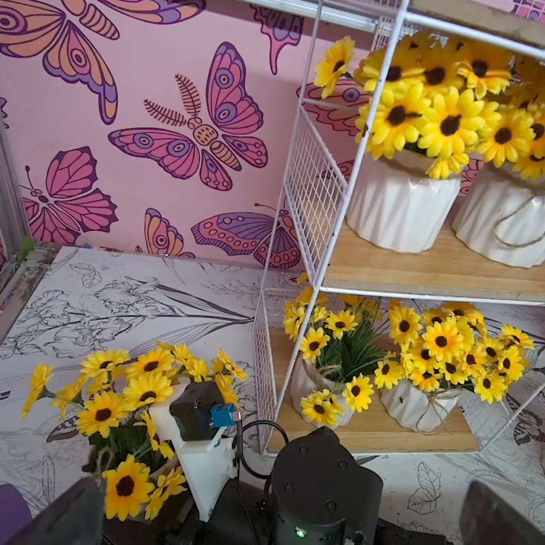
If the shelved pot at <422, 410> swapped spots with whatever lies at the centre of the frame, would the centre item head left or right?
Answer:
right
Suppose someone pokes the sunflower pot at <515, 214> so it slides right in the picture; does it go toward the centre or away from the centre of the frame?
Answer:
away from the centre
